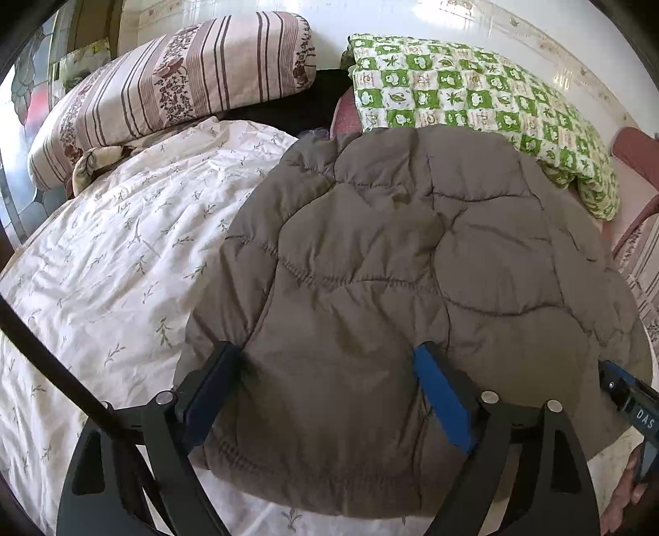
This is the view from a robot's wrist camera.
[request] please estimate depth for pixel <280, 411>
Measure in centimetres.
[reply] Its depth is about 10.0 centimetres.
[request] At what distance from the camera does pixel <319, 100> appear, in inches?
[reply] Estimated at 17.4 inches.
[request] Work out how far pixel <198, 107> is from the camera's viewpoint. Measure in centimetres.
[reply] Pixel <198, 107> sits about 35.9 centimetres away.
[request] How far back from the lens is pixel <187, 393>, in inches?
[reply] 2.7 inches or so.
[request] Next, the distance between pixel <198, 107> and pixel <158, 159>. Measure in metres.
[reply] Around 0.127 metres, point to point.
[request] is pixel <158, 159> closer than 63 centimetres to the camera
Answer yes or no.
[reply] Yes.
